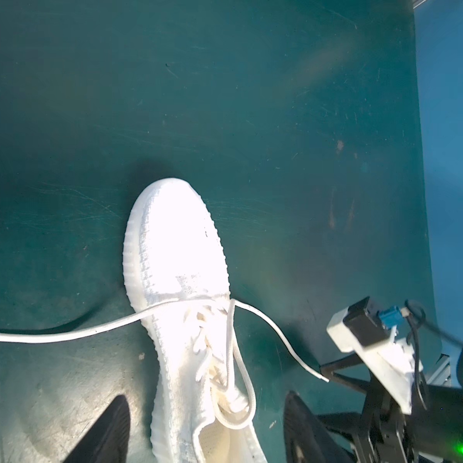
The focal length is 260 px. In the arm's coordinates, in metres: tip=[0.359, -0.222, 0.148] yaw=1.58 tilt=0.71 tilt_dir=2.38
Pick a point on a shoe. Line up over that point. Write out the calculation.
Shoe: at (173, 251)
Spot straight below the gripper: (122, 328)
Gap right in the picture ~ 0.036 m
Gap up in the picture ~ 0.053 m
Picture right, in the arm's axes = (cos(yaw), sin(yaw)) = (cos(1.58), sin(1.58)) = (-0.009, 1.000)
Picture up, in the arm's axes = (-sin(yaw), cos(yaw)) = (-1.000, -0.009)
Move = gap right * picture right + gap up * picture up = 0.036 * (-0.009, 1.000) + 0.053 * (-1.000, -0.009) = (-0.053, 0.036) m
New position = tip + move = (0.359, -0.222) + (-0.053, 0.036) = (0.306, -0.186) m
Length of the move = sqrt((-0.053)**2 + 0.036**2) = 0.064 m
Lined up to begin with (within 0.02 m)? 0.064 >= 0.02, so no
